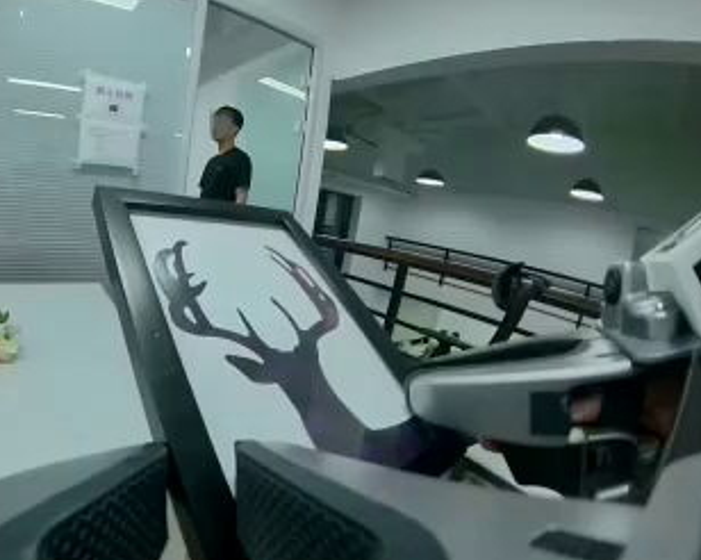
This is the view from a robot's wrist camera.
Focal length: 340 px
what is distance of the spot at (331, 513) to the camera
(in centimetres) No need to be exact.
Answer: 7 cm
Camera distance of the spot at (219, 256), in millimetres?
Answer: 159 mm
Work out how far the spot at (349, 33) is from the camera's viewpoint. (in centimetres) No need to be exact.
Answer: 240 cm
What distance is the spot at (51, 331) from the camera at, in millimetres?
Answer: 627 mm
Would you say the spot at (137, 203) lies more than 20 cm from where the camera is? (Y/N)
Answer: N
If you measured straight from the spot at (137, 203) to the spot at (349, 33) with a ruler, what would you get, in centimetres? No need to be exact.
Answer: 292 cm
